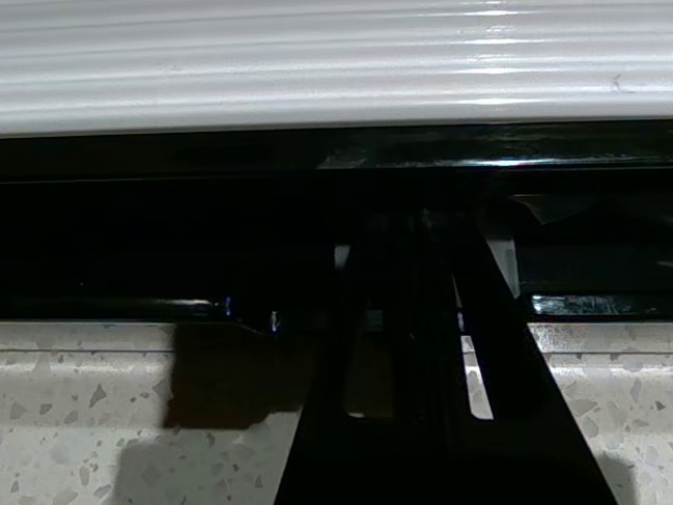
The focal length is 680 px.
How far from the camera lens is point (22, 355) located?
0.169m

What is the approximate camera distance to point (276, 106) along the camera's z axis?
0.116 m

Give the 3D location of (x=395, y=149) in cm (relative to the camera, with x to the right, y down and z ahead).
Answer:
(1.0, -1.7, 11.1)

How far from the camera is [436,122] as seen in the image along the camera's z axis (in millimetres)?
112

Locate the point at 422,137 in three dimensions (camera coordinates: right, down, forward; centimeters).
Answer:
(1.4, -1.9, 11.1)

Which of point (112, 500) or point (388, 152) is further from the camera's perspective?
point (112, 500)

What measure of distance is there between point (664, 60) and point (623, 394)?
79 millimetres

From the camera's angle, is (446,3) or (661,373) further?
(661,373)

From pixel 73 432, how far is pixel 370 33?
0.377 ft

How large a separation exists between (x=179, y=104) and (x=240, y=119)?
0.011 metres

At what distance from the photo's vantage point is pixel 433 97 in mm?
113

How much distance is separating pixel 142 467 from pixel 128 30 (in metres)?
0.097

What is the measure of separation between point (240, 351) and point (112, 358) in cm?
3.1

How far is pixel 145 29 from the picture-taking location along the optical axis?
123 millimetres

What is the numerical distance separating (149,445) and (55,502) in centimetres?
2.5

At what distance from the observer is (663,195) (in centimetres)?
12.3

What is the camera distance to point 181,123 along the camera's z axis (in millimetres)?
116

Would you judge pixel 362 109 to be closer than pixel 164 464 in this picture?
Yes

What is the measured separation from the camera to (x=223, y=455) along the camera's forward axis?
158 mm

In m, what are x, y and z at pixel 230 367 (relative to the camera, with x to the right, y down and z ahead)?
(-0.025, 0.027, 0.163)

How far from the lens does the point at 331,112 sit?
0.375 ft
